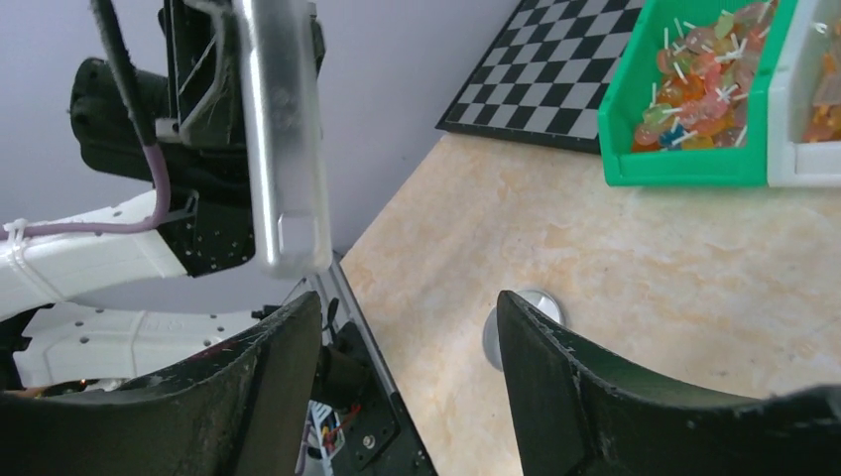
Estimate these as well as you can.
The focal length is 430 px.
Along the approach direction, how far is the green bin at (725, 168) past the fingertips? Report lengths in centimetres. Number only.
16.3

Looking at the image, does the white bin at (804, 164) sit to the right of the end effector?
Yep

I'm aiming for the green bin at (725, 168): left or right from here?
right

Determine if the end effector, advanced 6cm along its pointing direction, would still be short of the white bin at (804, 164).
Yep

